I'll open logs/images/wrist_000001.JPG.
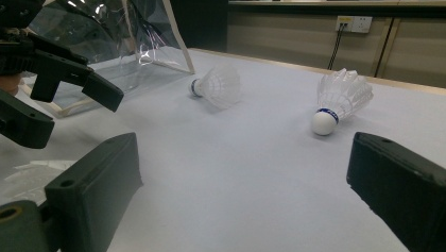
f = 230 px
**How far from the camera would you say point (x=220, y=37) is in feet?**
4.7 feet

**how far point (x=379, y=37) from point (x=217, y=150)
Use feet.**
4.6 feet

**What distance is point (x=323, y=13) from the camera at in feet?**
4.4 feet

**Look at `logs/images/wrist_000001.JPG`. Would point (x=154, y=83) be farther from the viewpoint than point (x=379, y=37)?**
no

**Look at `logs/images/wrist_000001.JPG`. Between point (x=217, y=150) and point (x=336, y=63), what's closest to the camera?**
point (x=217, y=150)

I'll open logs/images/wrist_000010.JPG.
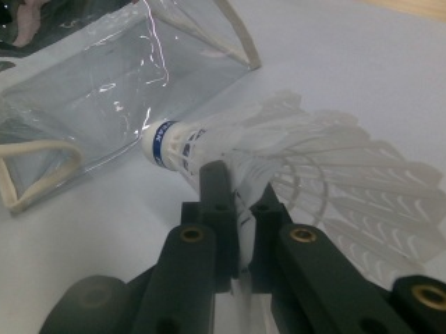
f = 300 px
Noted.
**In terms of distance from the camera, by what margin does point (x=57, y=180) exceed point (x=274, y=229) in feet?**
0.5 feet

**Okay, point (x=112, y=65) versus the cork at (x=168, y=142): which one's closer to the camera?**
the cork at (x=168, y=142)

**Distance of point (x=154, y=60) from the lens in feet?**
1.1 feet

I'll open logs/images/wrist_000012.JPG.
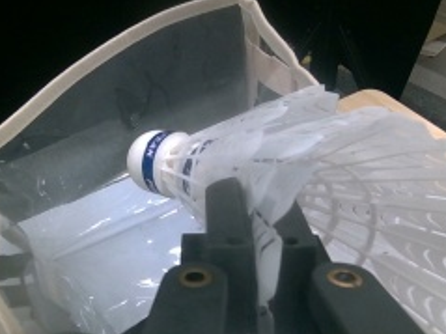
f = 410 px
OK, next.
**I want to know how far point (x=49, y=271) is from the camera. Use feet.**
1.2 feet

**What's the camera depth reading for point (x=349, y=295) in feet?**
0.2 feet

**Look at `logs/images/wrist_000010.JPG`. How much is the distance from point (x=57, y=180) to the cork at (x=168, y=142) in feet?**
0.4 feet

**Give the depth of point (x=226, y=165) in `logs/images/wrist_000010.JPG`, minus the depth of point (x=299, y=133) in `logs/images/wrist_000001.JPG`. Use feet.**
-0.5 feet

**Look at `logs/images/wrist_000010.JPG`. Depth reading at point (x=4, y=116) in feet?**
1.0 feet

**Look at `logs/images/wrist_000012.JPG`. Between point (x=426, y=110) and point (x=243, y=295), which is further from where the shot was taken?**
point (x=426, y=110)

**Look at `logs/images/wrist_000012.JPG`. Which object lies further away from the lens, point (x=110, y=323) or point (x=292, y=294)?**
point (x=110, y=323)

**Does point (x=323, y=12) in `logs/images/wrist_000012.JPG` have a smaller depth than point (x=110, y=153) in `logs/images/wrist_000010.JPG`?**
no

